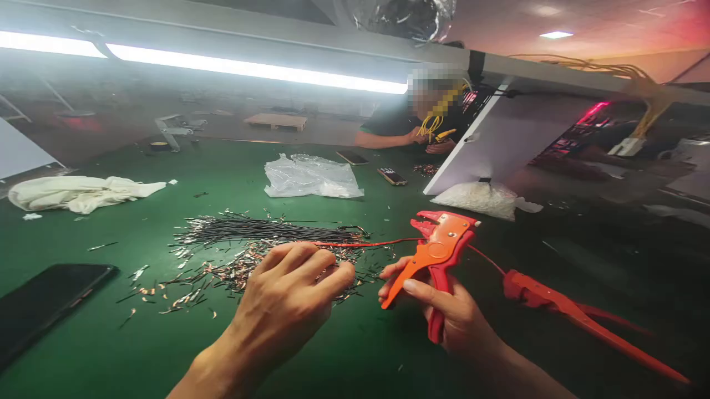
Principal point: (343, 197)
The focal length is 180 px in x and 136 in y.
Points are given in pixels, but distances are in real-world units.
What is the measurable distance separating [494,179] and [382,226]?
1.146ft

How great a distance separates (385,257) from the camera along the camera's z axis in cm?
31.9

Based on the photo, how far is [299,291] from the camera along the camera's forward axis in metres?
0.13

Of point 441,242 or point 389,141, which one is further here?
point 389,141

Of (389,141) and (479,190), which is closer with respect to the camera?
(479,190)

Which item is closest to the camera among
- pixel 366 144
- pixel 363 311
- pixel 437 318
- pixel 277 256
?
pixel 277 256

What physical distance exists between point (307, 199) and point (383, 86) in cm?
32.8

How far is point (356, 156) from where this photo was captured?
0.77 metres

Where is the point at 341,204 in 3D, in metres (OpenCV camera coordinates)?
(-0.004, 0.022, 0.444)

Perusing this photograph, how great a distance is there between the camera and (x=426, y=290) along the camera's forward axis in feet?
0.57

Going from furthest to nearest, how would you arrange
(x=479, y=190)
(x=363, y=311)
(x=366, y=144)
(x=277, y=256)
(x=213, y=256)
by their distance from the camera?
(x=366, y=144) → (x=479, y=190) → (x=213, y=256) → (x=363, y=311) → (x=277, y=256)

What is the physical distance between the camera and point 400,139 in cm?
79.1

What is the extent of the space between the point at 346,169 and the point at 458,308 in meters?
0.51

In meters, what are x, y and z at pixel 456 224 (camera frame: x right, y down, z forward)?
(0.133, 0.041, 0.204)

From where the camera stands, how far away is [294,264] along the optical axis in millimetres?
144

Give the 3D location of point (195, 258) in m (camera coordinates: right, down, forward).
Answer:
(-0.235, 0.129, 0.280)

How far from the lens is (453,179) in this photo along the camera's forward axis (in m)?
0.48

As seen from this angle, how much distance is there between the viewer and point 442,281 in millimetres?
185

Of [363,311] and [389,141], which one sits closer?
[363,311]

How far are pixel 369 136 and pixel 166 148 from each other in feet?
2.66

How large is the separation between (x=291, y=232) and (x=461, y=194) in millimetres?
431

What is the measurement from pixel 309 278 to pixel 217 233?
27.2 cm

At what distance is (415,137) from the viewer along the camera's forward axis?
742mm
